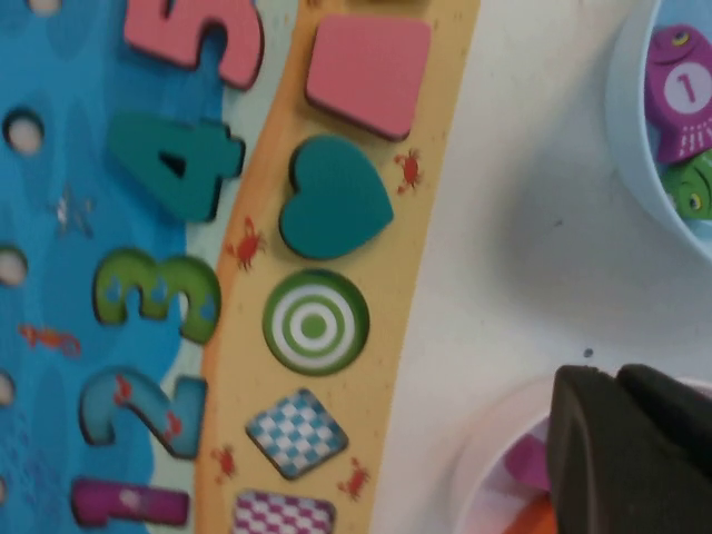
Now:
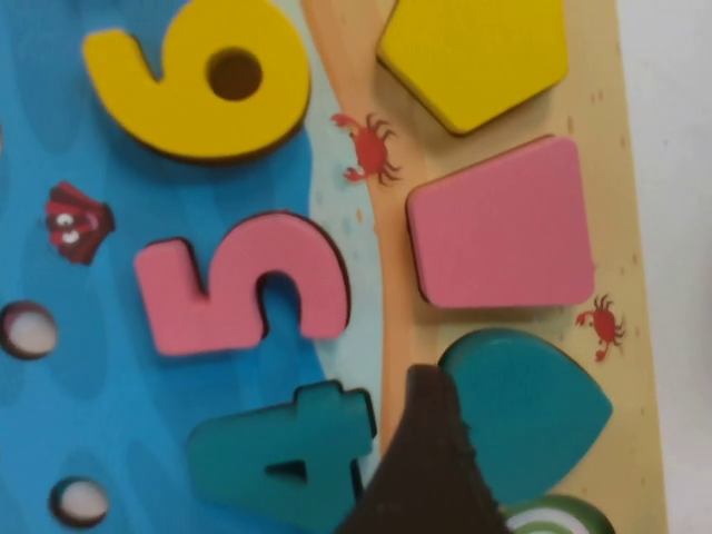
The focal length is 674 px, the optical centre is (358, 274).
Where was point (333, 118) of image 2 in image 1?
out of view
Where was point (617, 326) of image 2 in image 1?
[418, 175]
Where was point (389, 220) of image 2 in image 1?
[304, 33]
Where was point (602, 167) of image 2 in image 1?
[447, 64]
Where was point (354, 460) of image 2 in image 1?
[219, 177]
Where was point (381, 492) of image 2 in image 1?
on the gripper
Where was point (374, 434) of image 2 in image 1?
[239, 172]
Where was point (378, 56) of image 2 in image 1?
out of view
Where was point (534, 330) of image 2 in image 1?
[365, 151]
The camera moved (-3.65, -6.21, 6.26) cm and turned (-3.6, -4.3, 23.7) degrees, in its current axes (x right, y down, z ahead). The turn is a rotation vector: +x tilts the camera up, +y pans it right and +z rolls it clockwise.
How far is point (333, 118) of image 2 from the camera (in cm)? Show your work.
Match in image 1: out of view, so can't triangulate
Depth by eye ≈ 12.6 cm
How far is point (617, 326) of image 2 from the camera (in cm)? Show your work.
Match in image 1: (418, 175)
Lens distortion: small
Corrected for the turn = (418, 175) rotated by (3.6, 4.3, -23.7) degrees = (414, 105)
Parallax in y = 105 - 326 = -221 px
Pixels from centre = 105 - 274 = -169 px
Depth = (focal length · move down - pixels from centre · move ahead) / parallax = (674 · (-6.21) - (-169) · 6.26) / (-221) = (-4185.54 - (-1057.94)) / (-221) = -3127.6 / (-221) = 14.2 cm
